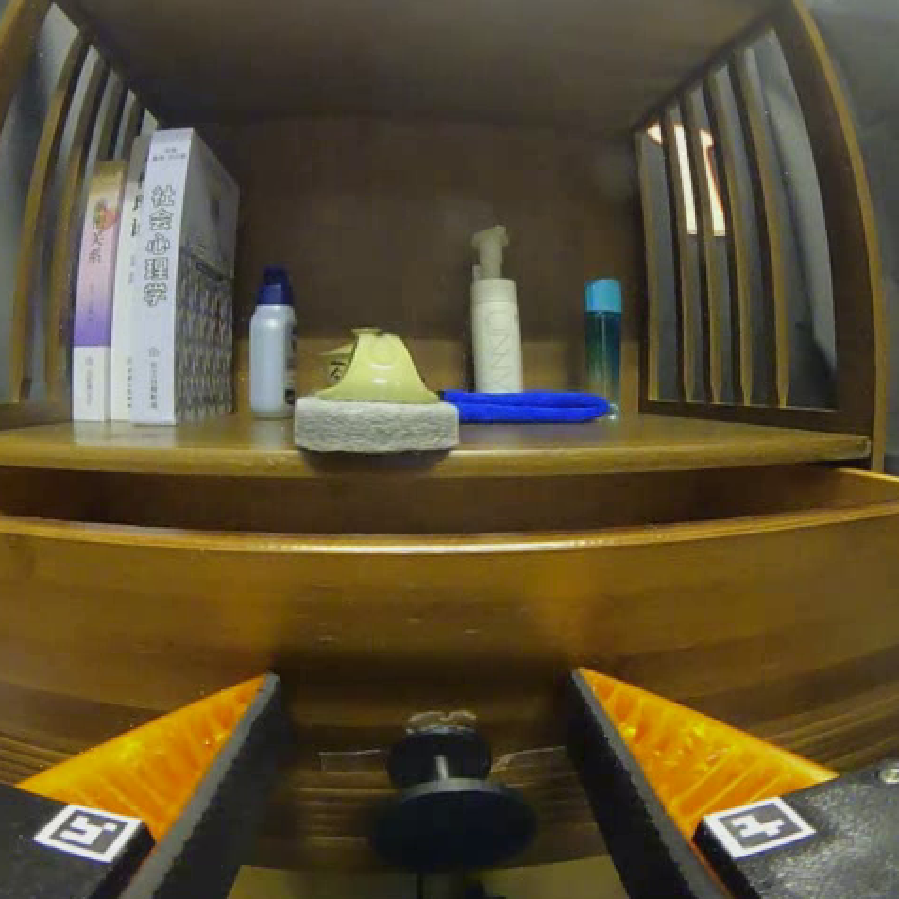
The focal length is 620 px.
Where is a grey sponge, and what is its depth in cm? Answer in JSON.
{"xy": [339, 427], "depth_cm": 25.1}
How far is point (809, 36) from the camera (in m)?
0.265
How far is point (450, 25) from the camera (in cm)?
40.1
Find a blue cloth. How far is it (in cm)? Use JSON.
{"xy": [490, 408], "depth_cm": 45.0}
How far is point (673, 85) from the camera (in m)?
0.469
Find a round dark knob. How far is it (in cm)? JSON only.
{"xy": [456, 824], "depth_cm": 10.4}
